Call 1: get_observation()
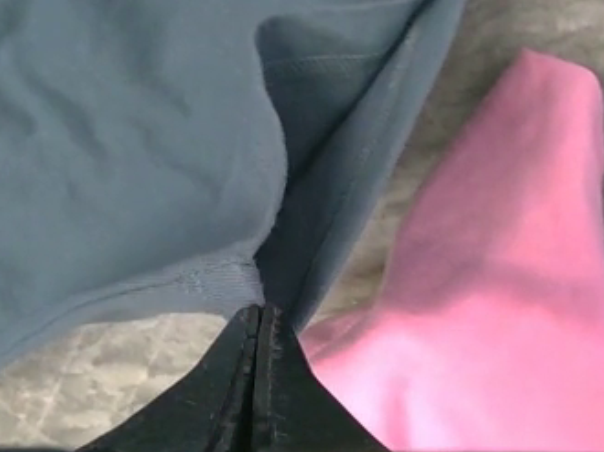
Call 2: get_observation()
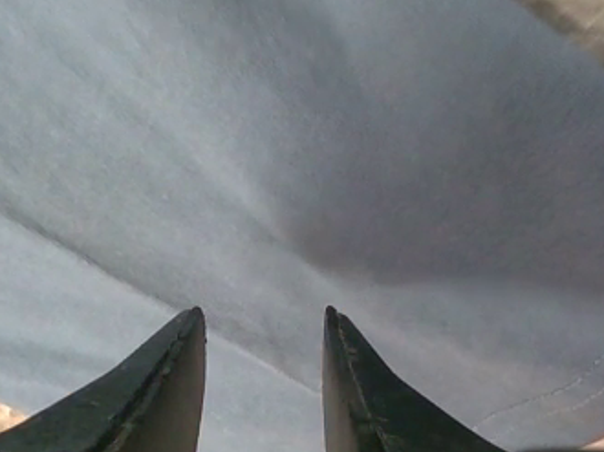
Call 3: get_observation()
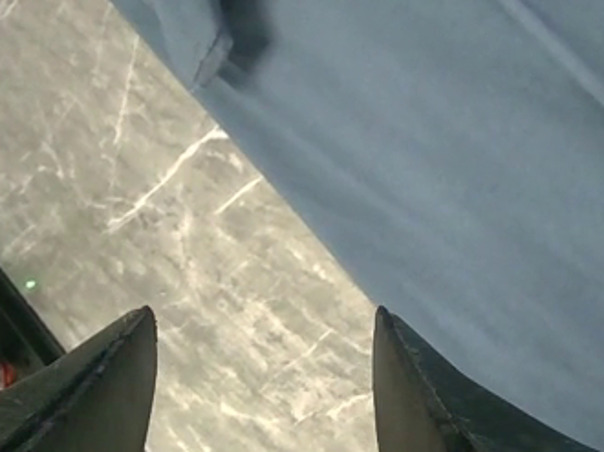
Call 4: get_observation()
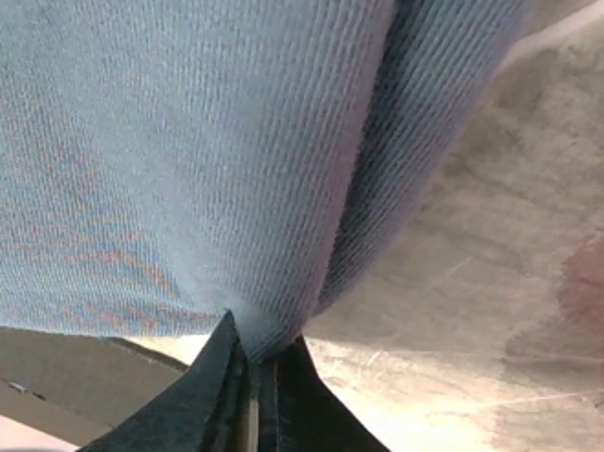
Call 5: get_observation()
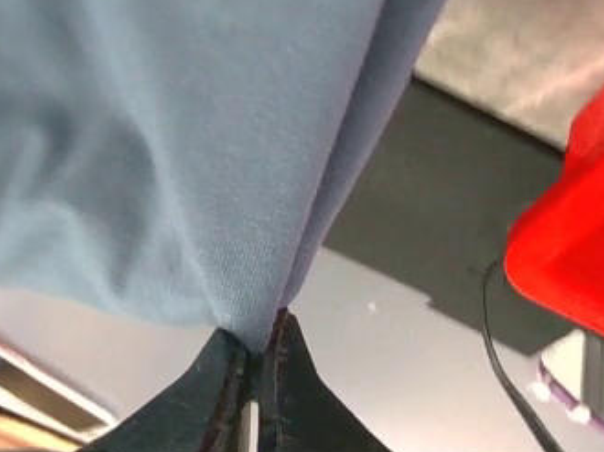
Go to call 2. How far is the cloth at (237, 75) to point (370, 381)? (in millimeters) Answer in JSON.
{"estimate_mm": 69}
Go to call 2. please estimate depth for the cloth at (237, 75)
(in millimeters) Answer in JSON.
{"estimate_mm": 142}
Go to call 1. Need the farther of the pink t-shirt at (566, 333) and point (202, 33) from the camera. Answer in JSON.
{"estimate": "point (202, 33)"}
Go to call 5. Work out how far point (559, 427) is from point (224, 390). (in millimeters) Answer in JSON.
{"estimate_mm": 395}
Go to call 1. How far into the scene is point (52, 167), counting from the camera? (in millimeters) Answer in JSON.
{"estimate_mm": 311}
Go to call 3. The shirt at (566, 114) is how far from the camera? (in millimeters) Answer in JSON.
{"estimate_mm": 219}
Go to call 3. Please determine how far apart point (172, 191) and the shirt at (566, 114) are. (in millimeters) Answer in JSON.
{"estimate_mm": 192}
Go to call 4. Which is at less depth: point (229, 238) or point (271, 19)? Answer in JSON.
{"estimate": "point (271, 19)"}
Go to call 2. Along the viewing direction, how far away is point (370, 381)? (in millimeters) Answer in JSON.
{"estimate_mm": 103}
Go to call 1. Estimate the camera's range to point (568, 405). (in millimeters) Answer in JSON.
{"estimate_mm": 200}
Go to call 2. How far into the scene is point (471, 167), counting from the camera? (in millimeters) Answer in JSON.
{"estimate_mm": 144}
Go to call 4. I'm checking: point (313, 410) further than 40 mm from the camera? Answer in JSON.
{"estimate": true}
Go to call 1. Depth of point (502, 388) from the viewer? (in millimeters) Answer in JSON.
{"estimate_mm": 207}
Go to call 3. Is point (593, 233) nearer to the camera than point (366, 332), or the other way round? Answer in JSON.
{"estimate": "point (593, 233)"}
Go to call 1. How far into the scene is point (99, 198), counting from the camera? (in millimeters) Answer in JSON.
{"estimate_mm": 310}
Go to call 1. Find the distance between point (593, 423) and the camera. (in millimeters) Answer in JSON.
{"estimate_mm": 197}
